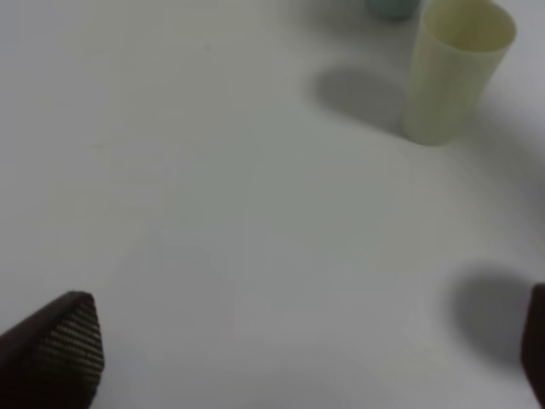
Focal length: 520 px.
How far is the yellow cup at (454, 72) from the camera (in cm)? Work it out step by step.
True size ≈ 5.3 cm
Endpoints: (410, 63), (489, 79)
Size in pixels = sqrt((489 - 410)^2 + (79 - 63)^2) = 81 px
Distance = focal length * true size / size in pixels = 520 * 5.3 / 81 = 34.0 cm
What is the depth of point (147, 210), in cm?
35.3
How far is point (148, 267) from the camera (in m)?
0.32
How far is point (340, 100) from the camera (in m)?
0.43
